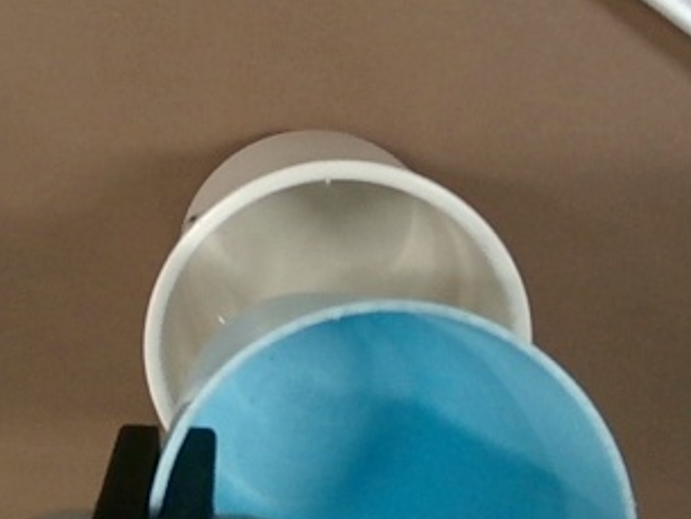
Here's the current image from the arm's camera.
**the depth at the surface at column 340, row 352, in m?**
0.217 m

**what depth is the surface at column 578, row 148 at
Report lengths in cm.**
30.2 cm

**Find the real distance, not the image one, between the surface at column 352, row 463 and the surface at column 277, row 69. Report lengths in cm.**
13.2 cm

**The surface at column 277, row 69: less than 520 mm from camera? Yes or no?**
yes

